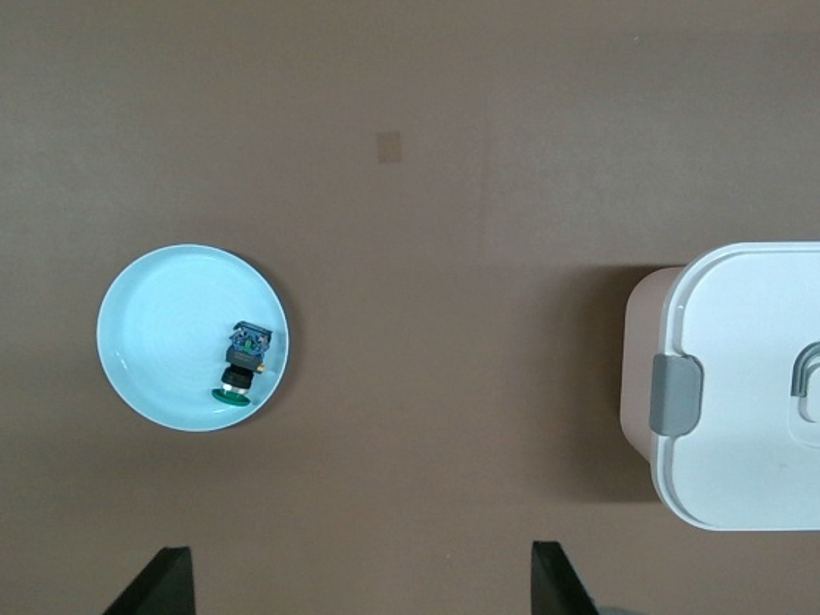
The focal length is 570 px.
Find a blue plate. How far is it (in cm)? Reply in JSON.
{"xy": [172, 308], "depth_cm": 57.3}
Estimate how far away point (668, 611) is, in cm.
64.4
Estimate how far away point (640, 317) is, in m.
0.520
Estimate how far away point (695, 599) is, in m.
0.643
